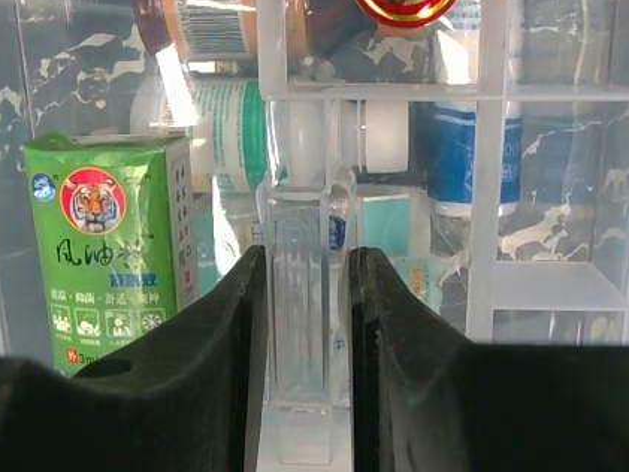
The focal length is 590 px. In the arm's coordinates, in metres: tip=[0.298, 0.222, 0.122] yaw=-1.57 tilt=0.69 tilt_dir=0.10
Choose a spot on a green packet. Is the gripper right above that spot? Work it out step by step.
Green packet: at (111, 196)
Spot straight below the gripper: (314, 256)
Gap right in the picture ≈ -0.042 m
Gap up in the picture ≈ 0.019 m
Picture right, in the arm's axes = (cos(yaw), sin(yaw)) = (cos(-1.57), sin(-1.57)) = (0.001, -1.000)
Picture up, in the arm's axes = (-sin(yaw), cos(yaw)) = (1.000, 0.001)
Move = gap right × picture right + gap up × picture up = -0.042 × (0.001, -1.000) + 0.019 × (1.000, 0.001) = (0.019, 0.042) m
Target = tip + move = (0.298, 0.222) + (0.019, 0.042) = (0.317, 0.264) m
Length of the move = √(0.019² + 0.042²) = 0.046 m
Lined up (within 0.02 m)? 0.046 ≥ 0.02, so no
